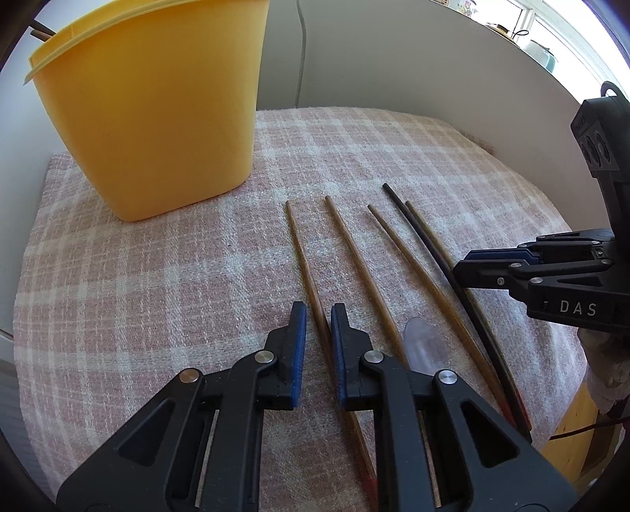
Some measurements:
Query: how far away is the surface at (334, 412) from the camera in this shot
Use millimeters. Just the number.
Result: 101
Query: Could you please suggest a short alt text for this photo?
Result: Robot grippers over chopsticks on checked cloth
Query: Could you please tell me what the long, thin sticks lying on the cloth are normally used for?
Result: Picking up food
Query: What depth does the camera see the surface at (406, 252) at (millimeters)? Just the number.
Result: 152
Query: The yellow tub seen at (152, 114) vs the surface at (425, 325), which is nearer the lens?
Result: yellow tub seen at (152, 114)
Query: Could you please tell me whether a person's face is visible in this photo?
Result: No, there isn't one
Query: How far back from the lens is the surface at (418, 347) (millimeters)? Just the number.
Result: 120
